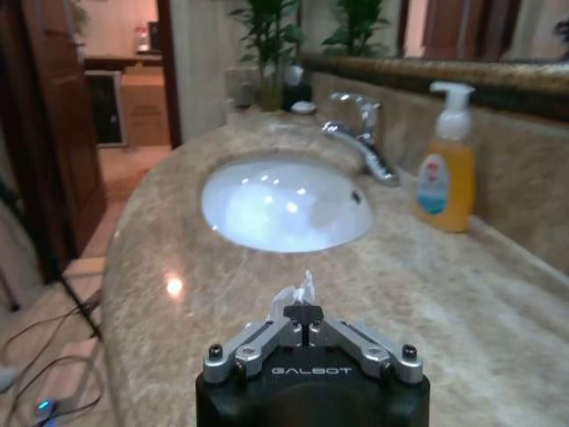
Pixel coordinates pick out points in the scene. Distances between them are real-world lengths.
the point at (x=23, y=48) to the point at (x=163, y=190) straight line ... 1.574 m
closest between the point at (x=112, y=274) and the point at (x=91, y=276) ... The point at (x=112, y=274)
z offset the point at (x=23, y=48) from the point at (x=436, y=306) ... 1.178 m
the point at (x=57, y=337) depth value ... 1.335 m
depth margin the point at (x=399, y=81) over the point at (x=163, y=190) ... 0.085 m
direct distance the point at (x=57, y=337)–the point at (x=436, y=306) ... 1.638 m
